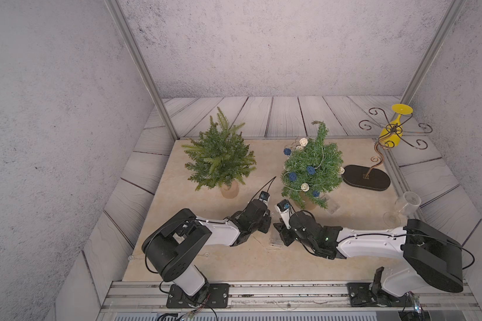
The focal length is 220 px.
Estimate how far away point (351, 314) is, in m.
0.713
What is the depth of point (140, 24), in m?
0.838
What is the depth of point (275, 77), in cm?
100.8
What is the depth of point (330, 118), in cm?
118.5
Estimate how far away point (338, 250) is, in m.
0.592
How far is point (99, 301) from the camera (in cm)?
72.2
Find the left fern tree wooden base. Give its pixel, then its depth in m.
(229, 188), 0.974 m
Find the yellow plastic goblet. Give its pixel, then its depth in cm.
(391, 135), 84.0 cm
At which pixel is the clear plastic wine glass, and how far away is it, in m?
(411, 200), 0.781 m
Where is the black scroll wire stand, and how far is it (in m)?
(394, 132), 0.823 m
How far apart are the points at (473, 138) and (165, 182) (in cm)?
122.9
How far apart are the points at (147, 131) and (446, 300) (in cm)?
130.9
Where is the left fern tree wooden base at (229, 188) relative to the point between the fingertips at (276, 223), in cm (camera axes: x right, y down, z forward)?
-20.0, -10.8, 13.8
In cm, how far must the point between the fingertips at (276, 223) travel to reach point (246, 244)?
15.2
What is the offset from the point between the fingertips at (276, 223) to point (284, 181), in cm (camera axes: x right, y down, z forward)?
3.1, -15.8, -0.4
